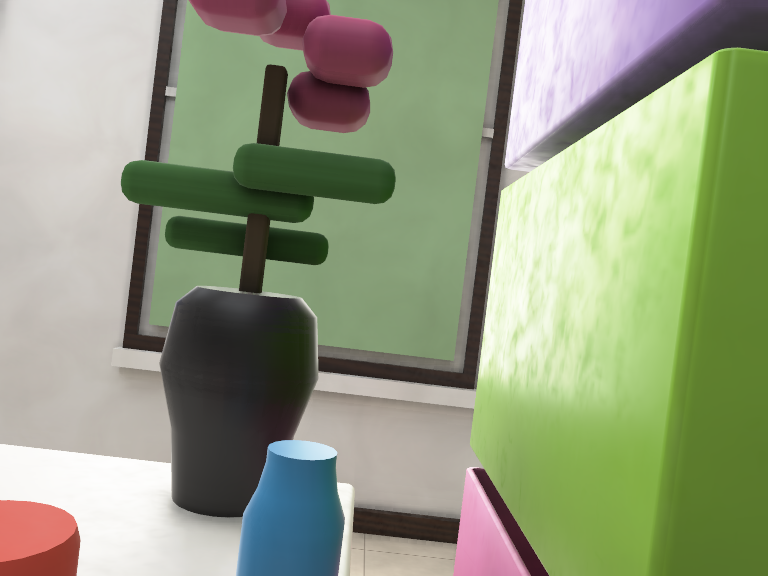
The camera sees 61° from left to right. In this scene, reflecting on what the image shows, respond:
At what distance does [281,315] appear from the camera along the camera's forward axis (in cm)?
69.2

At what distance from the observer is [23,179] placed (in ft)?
8.735

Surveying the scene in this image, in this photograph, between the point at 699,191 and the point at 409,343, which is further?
the point at 409,343

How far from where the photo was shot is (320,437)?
2711 mm

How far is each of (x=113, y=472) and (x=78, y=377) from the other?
6.918 feet

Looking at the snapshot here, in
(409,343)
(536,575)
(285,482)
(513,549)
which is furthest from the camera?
(409,343)

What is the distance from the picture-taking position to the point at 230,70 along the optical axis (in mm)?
2636

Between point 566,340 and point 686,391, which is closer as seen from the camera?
point 686,391

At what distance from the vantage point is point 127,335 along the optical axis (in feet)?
8.723

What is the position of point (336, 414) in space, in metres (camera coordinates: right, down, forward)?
(-0.197, 0.526, 2.711)

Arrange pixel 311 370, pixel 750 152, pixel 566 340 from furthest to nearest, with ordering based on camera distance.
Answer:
pixel 311 370, pixel 566 340, pixel 750 152

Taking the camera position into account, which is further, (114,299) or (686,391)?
(114,299)

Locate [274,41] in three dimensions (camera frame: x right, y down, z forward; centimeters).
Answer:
(-13.6, -30.6, 81.0)

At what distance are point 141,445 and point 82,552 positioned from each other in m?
2.275

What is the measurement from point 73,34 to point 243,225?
236.5 cm

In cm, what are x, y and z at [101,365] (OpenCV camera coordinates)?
(-116.2, 31.9, 268.3)

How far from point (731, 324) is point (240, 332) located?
0.461 metres

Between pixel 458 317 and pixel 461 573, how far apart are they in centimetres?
181.1

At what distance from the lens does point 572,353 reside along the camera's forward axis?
54.6cm

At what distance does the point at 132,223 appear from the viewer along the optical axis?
2676mm

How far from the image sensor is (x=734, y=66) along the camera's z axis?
14.12 inches

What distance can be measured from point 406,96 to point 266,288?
0.968m

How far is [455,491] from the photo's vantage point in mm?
2729
